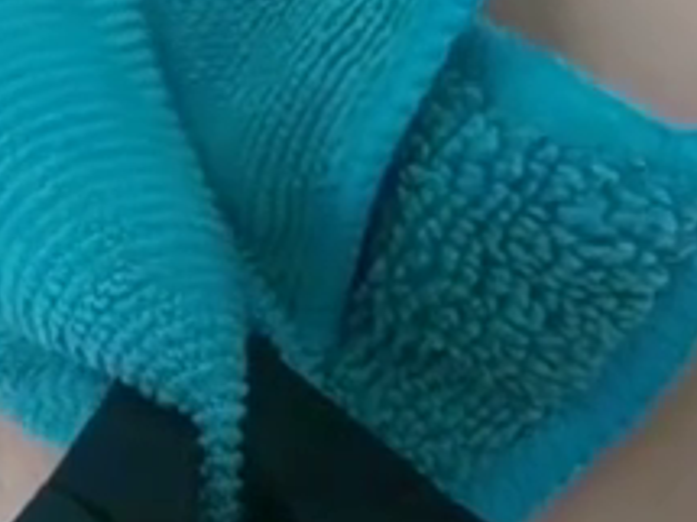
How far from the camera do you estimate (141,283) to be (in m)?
0.097

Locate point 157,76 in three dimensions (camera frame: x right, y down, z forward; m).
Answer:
(-0.020, -0.020, 0.111)

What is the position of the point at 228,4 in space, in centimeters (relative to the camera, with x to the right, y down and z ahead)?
(-1.3, -2.9, 11.7)

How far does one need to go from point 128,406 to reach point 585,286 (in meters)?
0.046

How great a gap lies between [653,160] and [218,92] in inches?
1.72

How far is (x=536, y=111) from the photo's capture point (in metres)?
0.109

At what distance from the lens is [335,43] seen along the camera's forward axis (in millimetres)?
112

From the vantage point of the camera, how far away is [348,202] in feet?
0.362

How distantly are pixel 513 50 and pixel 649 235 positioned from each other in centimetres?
2.3

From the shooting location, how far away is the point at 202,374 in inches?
3.70

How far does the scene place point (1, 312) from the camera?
10.1 cm

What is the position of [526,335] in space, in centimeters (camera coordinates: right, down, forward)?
(1.6, 0.7, 11.1)

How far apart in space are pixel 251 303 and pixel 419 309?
0.056ft

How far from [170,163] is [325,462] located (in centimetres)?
3.8

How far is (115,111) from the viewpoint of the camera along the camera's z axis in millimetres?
104

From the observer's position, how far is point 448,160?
0.109 m

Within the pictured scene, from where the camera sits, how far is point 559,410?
0.371 ft

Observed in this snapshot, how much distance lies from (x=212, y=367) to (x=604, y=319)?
0.127 feet
